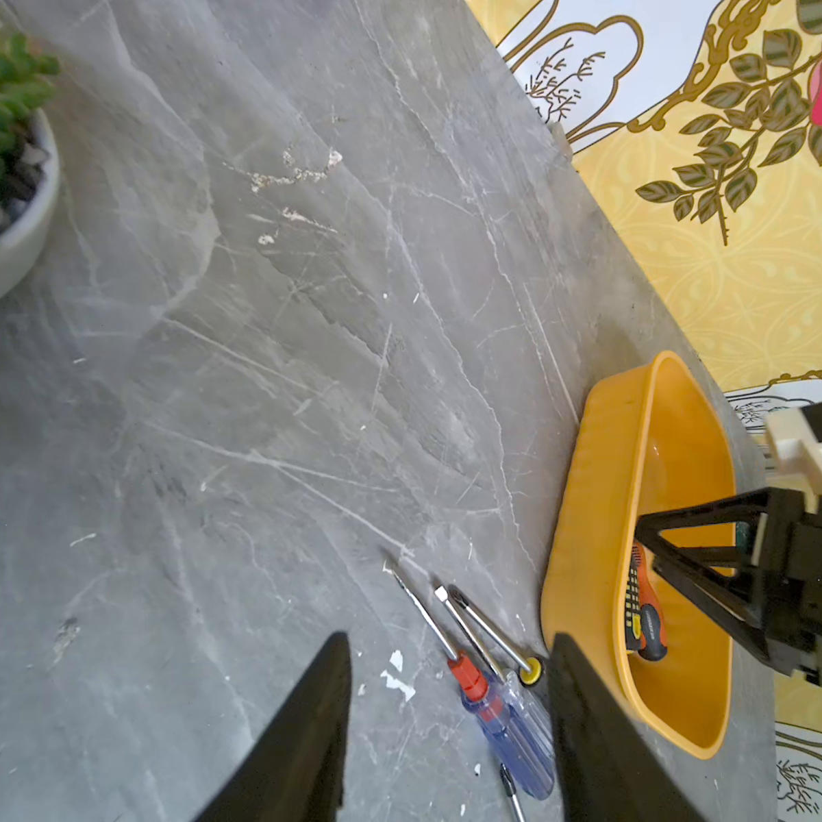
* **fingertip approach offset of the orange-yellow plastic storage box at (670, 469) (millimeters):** 306
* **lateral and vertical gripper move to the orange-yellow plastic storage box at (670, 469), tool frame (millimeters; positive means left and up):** [-219, -170]
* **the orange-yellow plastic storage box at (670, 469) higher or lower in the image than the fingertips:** higher
